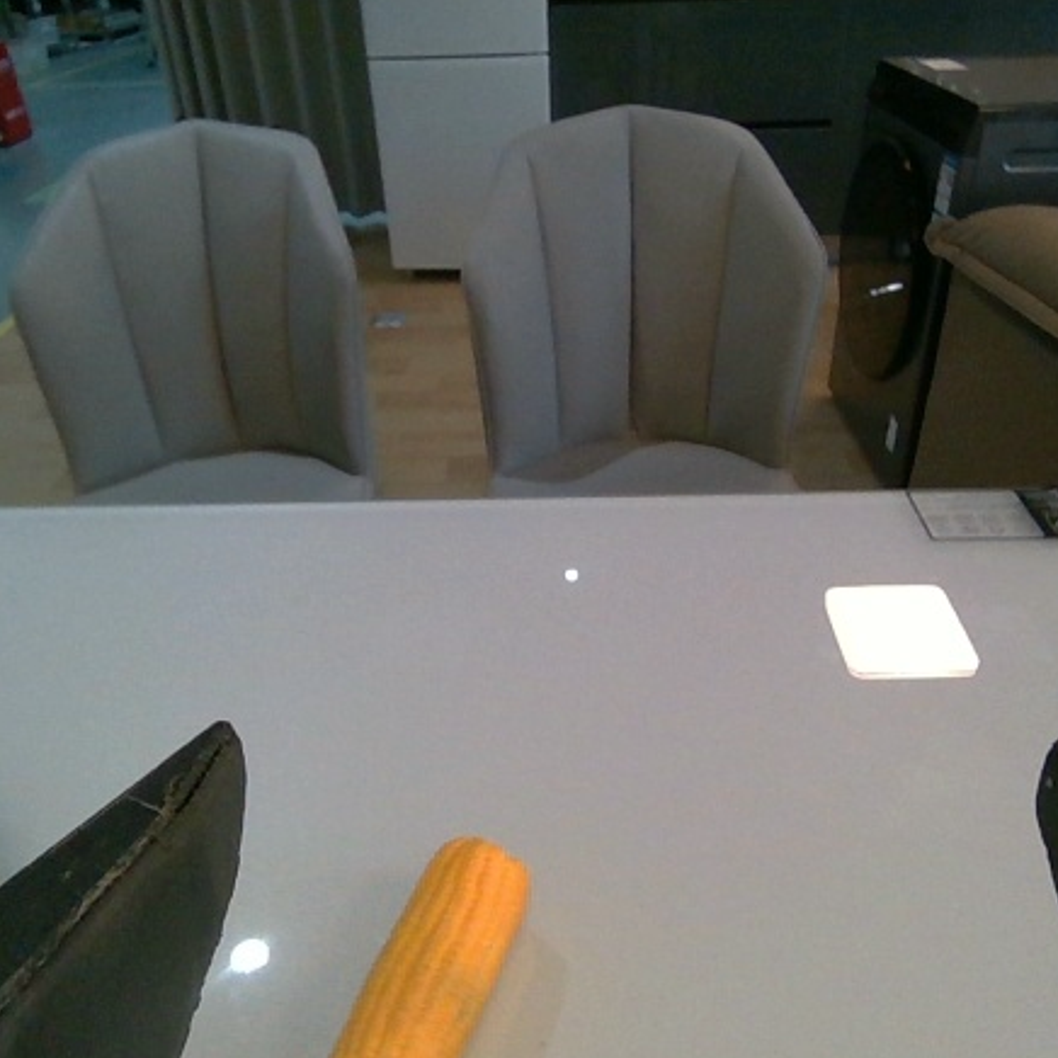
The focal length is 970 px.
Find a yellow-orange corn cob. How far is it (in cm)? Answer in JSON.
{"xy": [401, 1044], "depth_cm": 37.0}
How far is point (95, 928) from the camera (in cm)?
7.2
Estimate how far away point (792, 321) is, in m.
1.182
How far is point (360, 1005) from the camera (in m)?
0.389
